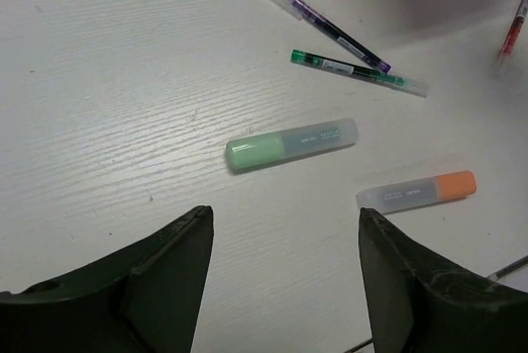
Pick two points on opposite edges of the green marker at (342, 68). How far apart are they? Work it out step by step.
True span ≈ 14.1 cm
Endpoints: (292, 55), (428, 91)
Span in the image = sqrt((428 - 292)^2 + (91 - 55)^2) = 141 px
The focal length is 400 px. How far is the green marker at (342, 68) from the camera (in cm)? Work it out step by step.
Distance = focal length * true span / span in the image = 400 * 14.1 / 141 = 40.0 cm
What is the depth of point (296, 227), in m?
0.338
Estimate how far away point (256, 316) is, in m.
0.316
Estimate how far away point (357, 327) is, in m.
0.337
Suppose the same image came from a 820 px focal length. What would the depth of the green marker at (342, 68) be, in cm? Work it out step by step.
Distance = focal length * true span / span in the image = 820 * 14.1 / 141 = 82.0 cm
